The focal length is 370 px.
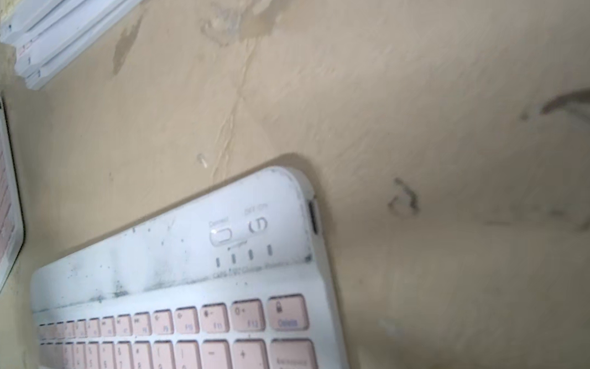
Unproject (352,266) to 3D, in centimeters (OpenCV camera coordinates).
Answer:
(1.5, 2.1, 10.2)

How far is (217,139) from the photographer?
0.451ft

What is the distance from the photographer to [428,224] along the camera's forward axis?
0.300 feet

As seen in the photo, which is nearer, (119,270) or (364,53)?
(364,53)

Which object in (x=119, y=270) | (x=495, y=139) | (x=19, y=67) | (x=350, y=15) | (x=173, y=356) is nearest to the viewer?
(x=495, y=139)

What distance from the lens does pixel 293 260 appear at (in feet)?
0.36

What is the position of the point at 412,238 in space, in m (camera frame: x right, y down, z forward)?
(0.027, 0.012, 0.093)

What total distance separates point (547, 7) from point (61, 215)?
0.865 ft

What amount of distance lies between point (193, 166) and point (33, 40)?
0.17 metres

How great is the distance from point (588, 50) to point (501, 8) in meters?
0.02

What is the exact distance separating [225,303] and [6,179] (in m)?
0.30

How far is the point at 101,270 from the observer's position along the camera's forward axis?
0.19 m

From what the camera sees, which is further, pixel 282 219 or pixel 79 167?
pixel 79 167

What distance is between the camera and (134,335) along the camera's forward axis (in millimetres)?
163

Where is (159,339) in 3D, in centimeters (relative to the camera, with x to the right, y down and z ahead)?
(-5.9, 6.3, 15.1)

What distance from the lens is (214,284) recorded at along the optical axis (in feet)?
0.42

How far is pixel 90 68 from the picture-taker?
0.21 m

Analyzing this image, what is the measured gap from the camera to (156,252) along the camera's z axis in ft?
0.50

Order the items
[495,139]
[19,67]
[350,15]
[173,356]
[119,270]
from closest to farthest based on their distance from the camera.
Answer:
[495,139]
[350,15]
[173,356]
[119,270]
[19,67]

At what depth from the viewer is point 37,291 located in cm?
25.9

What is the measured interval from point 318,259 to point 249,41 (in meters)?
0.07

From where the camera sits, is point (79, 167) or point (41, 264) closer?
point (79, 167)

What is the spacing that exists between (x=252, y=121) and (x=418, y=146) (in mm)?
56
